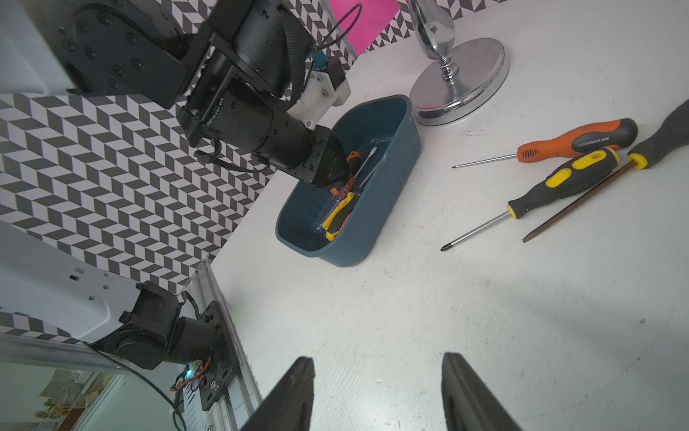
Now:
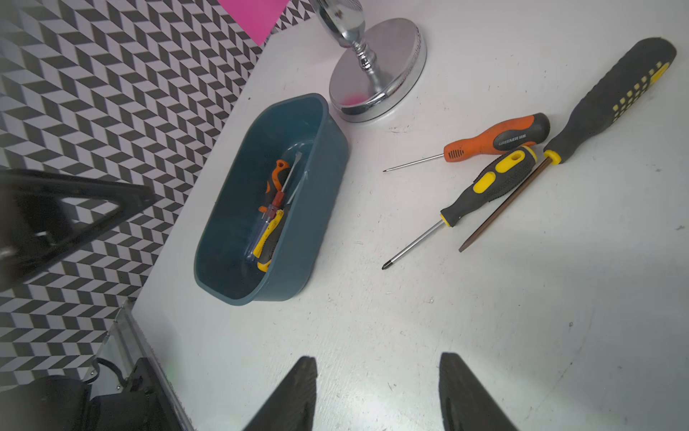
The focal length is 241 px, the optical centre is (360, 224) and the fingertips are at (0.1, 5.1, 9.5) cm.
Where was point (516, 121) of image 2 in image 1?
[600, 125]
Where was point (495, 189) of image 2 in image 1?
[569, 184]
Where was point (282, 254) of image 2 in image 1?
[351, 226]
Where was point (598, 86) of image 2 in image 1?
out of view
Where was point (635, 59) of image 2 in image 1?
out of view
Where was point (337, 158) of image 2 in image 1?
[411, 152]
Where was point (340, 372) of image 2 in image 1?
[387, 335]
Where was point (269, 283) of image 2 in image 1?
[335, 247]
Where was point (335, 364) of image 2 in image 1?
[384, 327]
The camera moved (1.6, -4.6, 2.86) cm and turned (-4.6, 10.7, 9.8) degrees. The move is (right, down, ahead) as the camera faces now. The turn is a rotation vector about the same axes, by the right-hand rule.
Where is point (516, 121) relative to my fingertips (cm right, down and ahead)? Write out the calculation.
Match in image 1: (600, 125)
Lens distortion: small
Without the rotation = (600, 125) rotated by (4.6, -10.7, -9.8) degrees = (512, 85)
Shift in y = 85 - 121 = -36 px
Pixels from centre = 85 - 224 = -139 px
Depth = (focal length * move down - pixels from centre * move ahead) / shift = (241 * (-4.6) - (-139) * 2.86) / (-36) = (-1108.6 - (-397.54)) / (-36) = -711.06 / (-36) = 19.8 cm
Right of the camera ~ 12.8 cm
Down from the camera ~ -7.9 cm
From the fingertips = (right, down, depth) - fingertips = (12.8, -7.9, 19.8) - (0.1, 5.1, 9.5) = (12.7, -13.0, 10.3) cm
Would the fingertips close on that exact spot? no
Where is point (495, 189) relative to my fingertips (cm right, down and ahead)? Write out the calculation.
Match in image 1: (569, 184)
Lens distortion: small
Without the rotation = (569, 184) rotated by (4.6, -10.7, -9.8) degrees = (494, 142)
Shift in y = 142 - 189 = -47 px
Pixels from centre = 142 - 224 = -82 px
Depth = (focal length * move down - pixels from centre * move ahead) / shift = (241 * (-4.6) - (-82) * 2.86) / (-47) = (-1108.6 - (-234.52)) / (-47) = -874.08 / (-47) = 18.6 cm
Right of the camera ~ 10.3 cm
Down from the camera ~ -2.6 cm
From the fingertips = (right, down, depth) - fingertips = (10.3, -2.6, 18.6) - (0.1, 5.1, 9.5) = (10.2, -7.7, 9.1) cm
Would the fingertips close on that exact spot? no
